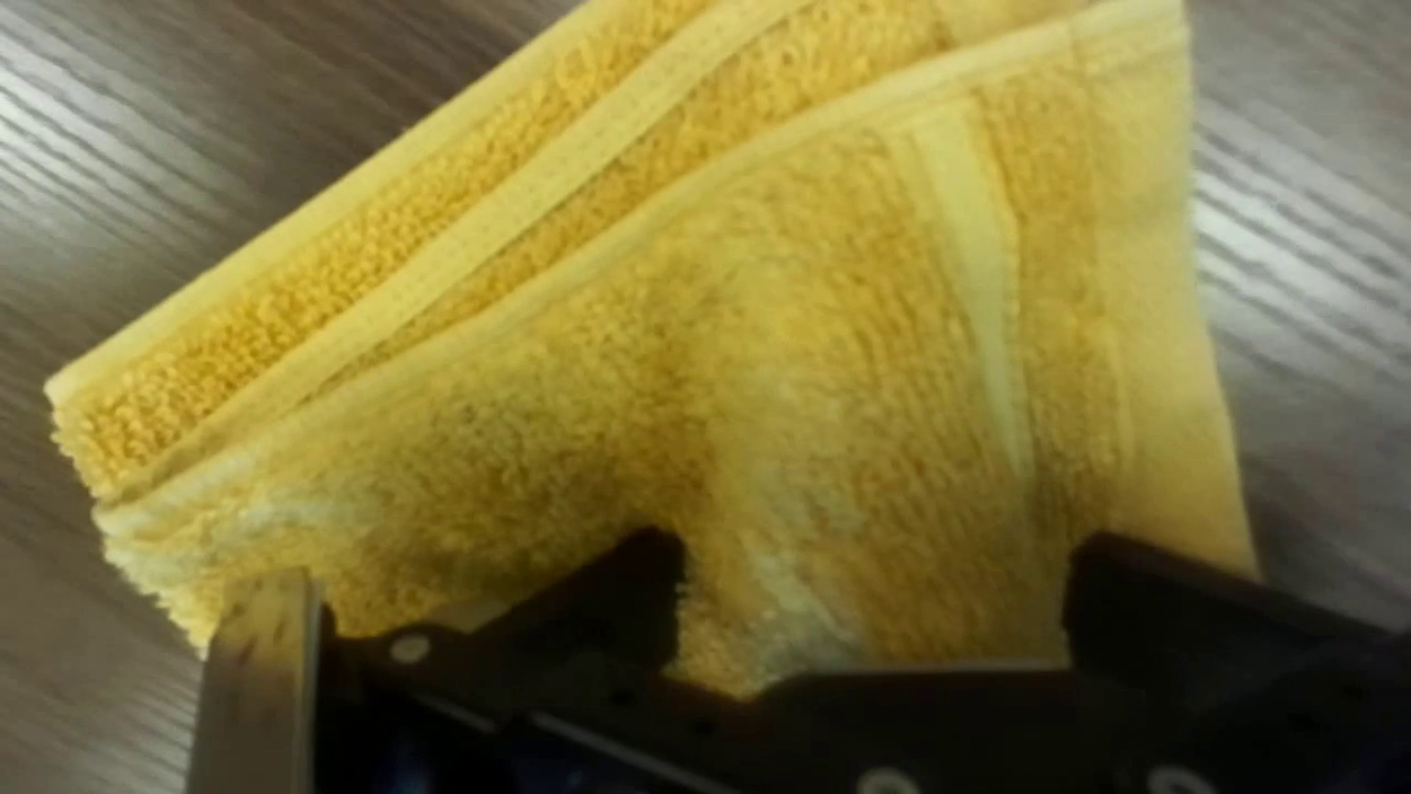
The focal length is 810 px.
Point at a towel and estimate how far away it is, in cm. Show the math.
Pixel: (772, 364)
Edges: (53, 410), (1196, 295)
Size in the image = sqrt((1196 - 53)^2 + (410 - 295)^2) = 1149 px
True size ≈ 19.1 cm
Distance = focal length * true size / size in the image = 810 * 19.1 / 1149 = 13.5 cm
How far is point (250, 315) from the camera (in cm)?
13.6
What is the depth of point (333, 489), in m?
0.138
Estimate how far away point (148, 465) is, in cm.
13.9
